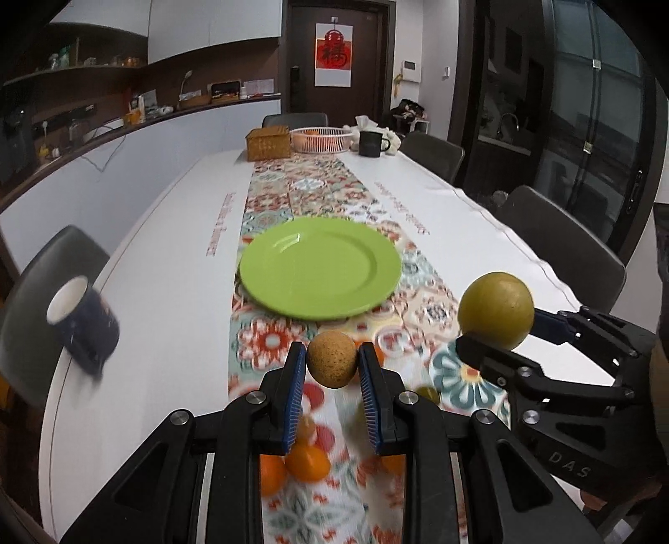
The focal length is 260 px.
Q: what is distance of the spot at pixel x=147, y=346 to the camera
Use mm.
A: Its depth is about 246 mm.
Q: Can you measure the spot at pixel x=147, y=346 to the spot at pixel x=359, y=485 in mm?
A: Around 273 mm, point to point.
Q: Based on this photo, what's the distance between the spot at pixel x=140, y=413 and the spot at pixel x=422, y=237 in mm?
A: I'd say 490 mm.
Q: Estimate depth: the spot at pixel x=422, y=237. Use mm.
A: Around 438 mm.
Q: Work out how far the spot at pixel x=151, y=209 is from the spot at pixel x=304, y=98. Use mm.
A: Straight line: 1990 mm.
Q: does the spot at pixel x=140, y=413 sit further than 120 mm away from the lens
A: yes
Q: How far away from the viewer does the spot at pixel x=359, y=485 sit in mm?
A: Somewhere near 160 mm.
